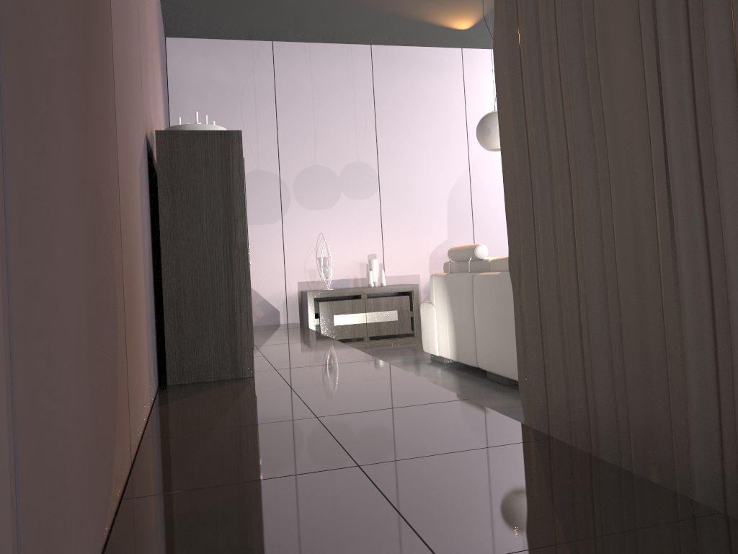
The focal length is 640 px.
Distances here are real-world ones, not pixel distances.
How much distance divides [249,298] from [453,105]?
452cm

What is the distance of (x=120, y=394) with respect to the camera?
4.67 ft

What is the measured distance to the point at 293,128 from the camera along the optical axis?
625 cm

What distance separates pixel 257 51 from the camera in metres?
6.19

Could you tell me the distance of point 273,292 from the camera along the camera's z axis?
612 centimetres

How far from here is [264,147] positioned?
20.2ft

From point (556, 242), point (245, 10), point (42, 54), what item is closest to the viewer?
point (42, 54)

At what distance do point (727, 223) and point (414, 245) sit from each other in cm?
531

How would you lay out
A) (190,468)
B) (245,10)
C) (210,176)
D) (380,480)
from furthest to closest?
(245,10) → (210,176) → (190,468) → (380,480)

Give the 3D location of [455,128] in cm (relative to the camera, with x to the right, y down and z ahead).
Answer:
(90, -122, 670)

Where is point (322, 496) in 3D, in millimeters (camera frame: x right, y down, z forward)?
(-91, 493, 1254)

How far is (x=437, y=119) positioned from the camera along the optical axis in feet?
21.8

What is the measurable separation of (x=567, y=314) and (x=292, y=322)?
463 cm

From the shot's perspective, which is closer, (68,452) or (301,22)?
(68,452)

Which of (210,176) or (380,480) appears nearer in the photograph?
(380,480)

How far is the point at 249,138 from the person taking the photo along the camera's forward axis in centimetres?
613

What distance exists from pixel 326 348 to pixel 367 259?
2.80m

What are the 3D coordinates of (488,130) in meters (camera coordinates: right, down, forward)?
(0.87, -0.84, 4.65)

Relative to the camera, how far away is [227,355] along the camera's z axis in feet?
8.96

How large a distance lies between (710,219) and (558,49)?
0.67 metres

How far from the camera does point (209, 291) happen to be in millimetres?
2725

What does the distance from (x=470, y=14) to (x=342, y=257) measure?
2.58 m

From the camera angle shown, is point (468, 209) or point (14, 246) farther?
point (468, 209)
